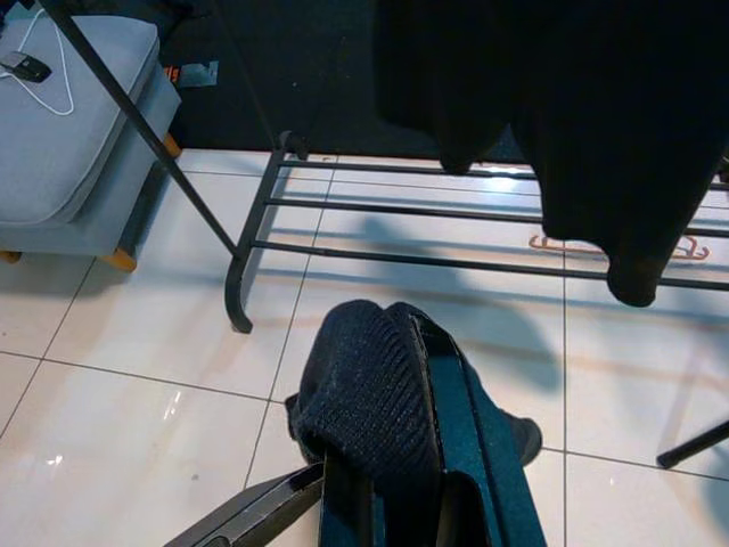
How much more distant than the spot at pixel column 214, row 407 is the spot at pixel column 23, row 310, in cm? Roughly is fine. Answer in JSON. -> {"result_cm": 17}
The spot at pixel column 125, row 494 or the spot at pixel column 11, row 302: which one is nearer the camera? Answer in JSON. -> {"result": "spot at pixel column 125, row 494"}
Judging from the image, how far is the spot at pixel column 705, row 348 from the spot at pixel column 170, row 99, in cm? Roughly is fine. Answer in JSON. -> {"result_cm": 126}
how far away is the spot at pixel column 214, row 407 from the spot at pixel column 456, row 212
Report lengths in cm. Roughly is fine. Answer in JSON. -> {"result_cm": 62}
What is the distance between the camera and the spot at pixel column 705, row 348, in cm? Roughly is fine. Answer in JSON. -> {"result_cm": 84}
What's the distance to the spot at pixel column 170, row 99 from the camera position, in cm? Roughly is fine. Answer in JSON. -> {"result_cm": 110}
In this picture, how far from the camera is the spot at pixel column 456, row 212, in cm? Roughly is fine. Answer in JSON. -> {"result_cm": 90}
